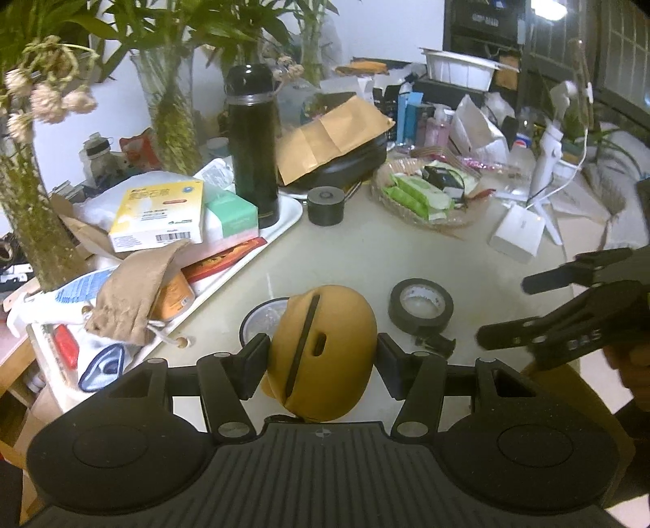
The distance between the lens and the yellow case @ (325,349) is 12.4 cm.
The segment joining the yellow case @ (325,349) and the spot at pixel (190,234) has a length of 24.4 cm.
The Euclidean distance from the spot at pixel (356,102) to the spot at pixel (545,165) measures 38.6 cm.
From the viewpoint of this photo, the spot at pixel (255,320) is 31.0 cm away.
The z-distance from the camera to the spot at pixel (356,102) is 48.7 cm.
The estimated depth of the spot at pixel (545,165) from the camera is 43.8 cm.
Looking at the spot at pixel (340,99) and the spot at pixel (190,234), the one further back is the spot at pixel (340,99).
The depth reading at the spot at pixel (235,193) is 42.0 cm.
